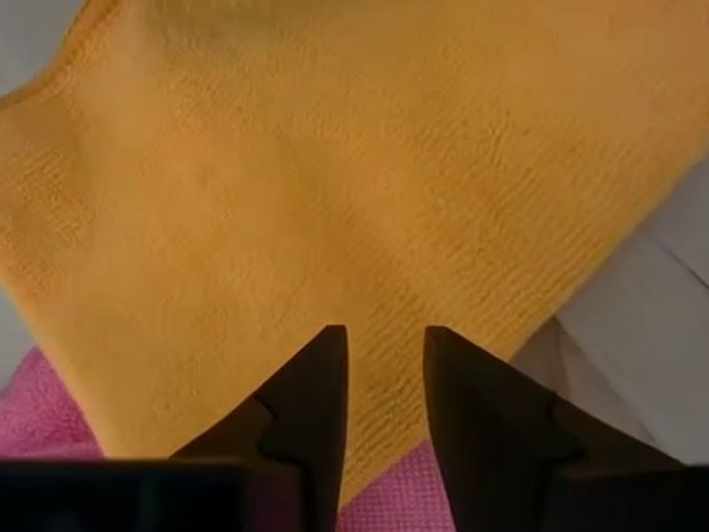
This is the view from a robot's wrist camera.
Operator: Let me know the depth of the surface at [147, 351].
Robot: ~14 centimeters.
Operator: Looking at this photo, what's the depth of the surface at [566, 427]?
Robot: ~7 centimeters.
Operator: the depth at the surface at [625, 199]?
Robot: ~12 centimeters.
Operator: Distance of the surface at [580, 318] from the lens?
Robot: ~13 centimeters.
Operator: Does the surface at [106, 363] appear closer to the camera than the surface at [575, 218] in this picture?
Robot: No.
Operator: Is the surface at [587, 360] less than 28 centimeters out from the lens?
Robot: Yes.
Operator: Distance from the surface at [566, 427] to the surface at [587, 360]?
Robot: ~7 centimeters.
